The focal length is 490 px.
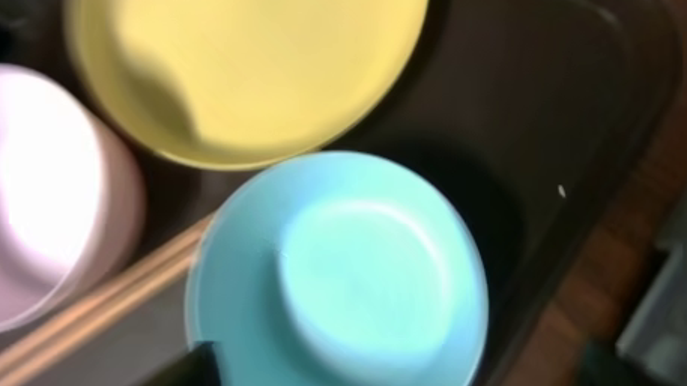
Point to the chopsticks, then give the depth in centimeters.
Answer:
(65, 332), 25.9 centimeters

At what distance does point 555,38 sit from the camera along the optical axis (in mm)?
226

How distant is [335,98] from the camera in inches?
9.43

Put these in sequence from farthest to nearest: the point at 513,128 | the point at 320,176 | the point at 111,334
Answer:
the point at 111,334 > the point at 513,128 > the point at 320,176

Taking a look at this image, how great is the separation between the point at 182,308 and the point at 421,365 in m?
0.121

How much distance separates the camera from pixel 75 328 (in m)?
0.258

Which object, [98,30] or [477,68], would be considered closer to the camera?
[477,68]

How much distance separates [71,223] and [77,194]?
1.5cm

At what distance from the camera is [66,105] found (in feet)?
0.745

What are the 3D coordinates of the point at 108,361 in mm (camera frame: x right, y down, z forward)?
(-116, 84, 252)

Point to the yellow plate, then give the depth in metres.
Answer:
(251,41), 0.256 metres

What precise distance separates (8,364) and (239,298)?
0.461 feet

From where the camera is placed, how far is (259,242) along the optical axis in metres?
0.215

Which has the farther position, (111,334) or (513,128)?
(111,334)

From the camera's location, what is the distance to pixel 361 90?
0.766ft

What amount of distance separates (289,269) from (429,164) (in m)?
0.083

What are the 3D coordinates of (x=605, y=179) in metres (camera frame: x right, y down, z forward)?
(0.120, -0.006, 0.212)

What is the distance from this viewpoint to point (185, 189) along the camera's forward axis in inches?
10.07

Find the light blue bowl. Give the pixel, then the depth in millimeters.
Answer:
(341, 296), 229 millimeters

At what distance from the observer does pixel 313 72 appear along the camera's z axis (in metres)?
0.246
